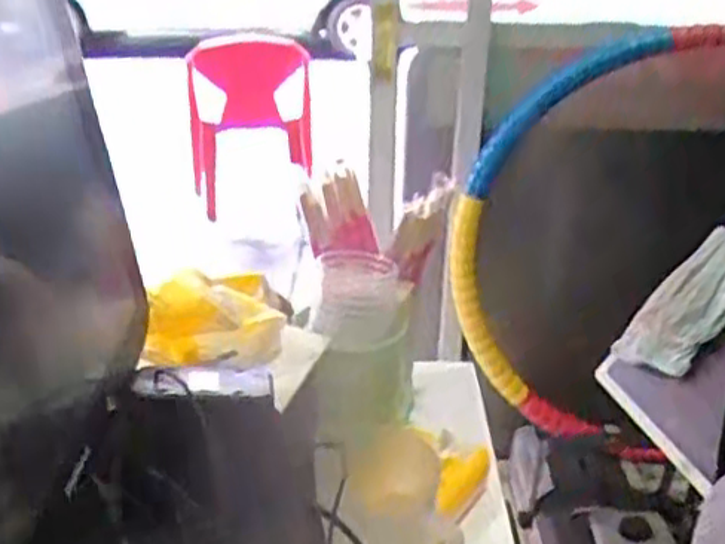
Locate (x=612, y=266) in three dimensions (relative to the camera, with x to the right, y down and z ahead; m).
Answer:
(0.466, -0.010, 1.621)

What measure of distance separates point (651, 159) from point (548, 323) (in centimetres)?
38.2

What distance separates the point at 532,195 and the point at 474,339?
1.007 ft

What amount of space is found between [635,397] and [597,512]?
472mm

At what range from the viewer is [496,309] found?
1.698 m

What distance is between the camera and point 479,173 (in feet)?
5.250

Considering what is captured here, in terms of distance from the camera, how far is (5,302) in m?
0.726

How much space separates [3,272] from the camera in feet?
2.312

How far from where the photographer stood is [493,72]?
60.99 inches

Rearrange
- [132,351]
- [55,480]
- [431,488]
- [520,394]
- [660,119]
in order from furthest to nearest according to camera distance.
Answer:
[520,394]
[660,119]
[431,488]
[132,351]
[55,480]

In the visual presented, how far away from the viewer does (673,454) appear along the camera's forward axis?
127.7 centimetres

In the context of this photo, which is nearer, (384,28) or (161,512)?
(161,512)

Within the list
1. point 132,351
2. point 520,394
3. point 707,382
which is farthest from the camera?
point 520,394

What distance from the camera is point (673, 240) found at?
159.0cm

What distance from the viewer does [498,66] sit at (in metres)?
1.548

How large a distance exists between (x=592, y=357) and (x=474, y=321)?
249 millimetres

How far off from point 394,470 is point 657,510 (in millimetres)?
1120

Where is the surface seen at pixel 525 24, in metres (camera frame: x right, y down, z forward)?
(0.289, -0.440, 1.547)

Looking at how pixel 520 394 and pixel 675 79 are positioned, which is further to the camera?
pixel 520 394

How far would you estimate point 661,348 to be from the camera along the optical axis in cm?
123.9

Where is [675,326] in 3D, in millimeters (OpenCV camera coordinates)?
(443, 77, 1233)

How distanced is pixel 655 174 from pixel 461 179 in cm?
34.2

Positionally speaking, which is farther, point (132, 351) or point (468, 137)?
point (468, 137)
